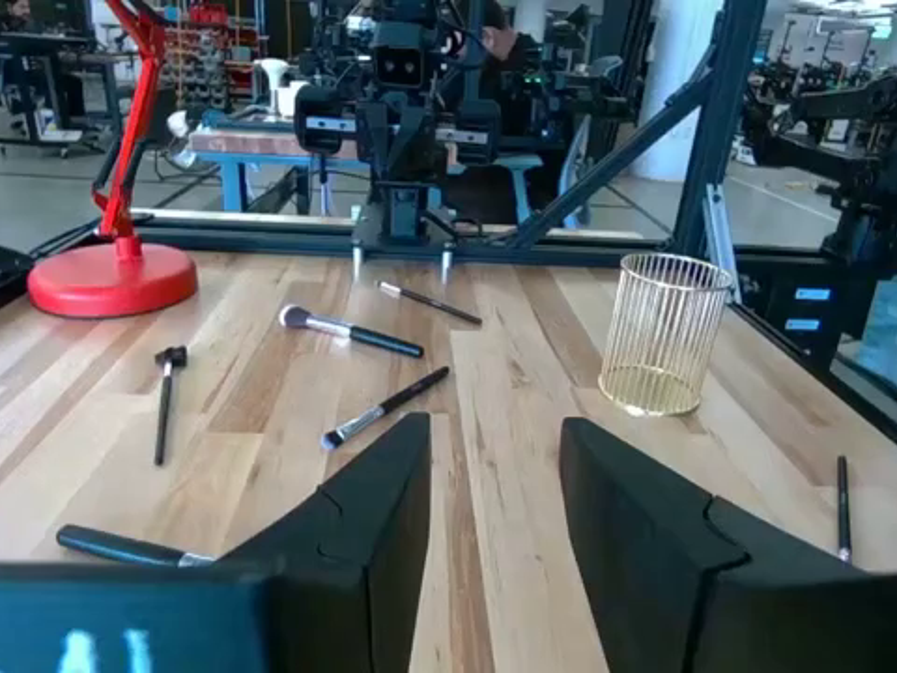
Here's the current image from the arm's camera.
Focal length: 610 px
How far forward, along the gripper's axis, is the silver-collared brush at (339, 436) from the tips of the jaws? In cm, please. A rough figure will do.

25 cm

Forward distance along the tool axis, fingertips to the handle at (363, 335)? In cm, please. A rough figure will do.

40 cm

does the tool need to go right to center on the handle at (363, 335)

no

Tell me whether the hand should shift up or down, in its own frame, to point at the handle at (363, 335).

down

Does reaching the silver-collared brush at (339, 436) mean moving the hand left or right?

left

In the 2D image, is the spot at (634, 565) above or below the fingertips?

below

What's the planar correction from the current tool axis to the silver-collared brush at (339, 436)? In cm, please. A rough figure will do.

left 9 cm, down 14 cm

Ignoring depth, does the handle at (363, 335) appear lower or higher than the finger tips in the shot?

higher

